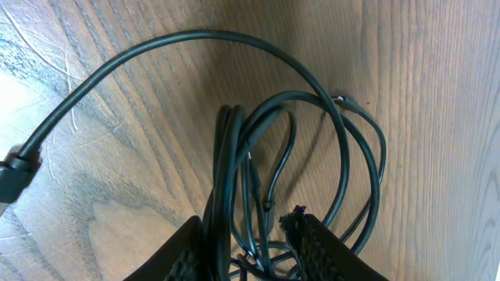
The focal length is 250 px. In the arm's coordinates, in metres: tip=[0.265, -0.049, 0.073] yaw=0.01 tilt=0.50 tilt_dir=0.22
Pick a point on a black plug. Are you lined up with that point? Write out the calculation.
Black plug: at (18, 168)
Spot straight below the gripper: (190, 151)
Offset right in the image: about -0.086 m
Offset up in the image: about 0.007 m (measured parallel to the ground, though from here the point appears below the landing spot)
Image right, in the arm's axes = (cos(yaw), sin(yaw)) = (cos(0.01), sin(0.01)) = (1.000, 0.010)
Image up, in the arm's axes = (-sin(yaw), cos(yaw)) = (-0.010, 1.000)
Move = offset right * image right + offset up * image up = -0.086 * (1.000, 0.010) + 0.007 * (-0.010, 1.000) = (-0.086, 0.006) m
Goal = tip + move = (0.265, -0.049) + (-0.086, 0.006) = (0.179, -0.043) m
Length of the move = sqrt((-0.086)^2 + 0.006^2) = 0.086 m
Lined up (within 0.02 m)? 0.086 >= 0.02, so no
